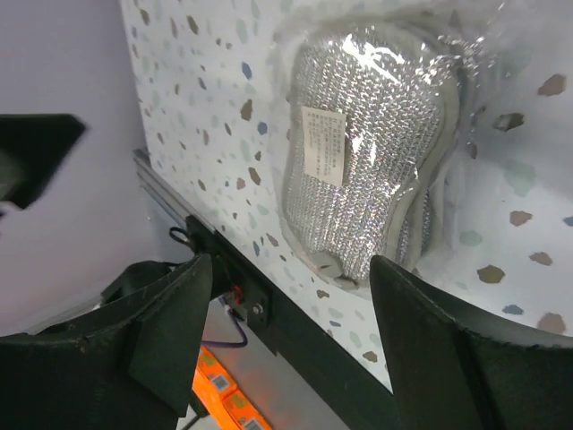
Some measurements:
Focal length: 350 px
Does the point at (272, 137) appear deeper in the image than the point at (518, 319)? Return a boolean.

true

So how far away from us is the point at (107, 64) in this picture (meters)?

0.519m

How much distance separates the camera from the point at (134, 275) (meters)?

0.413m

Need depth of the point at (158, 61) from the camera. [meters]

0.431m

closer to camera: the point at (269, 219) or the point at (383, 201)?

the point at (383, 201)

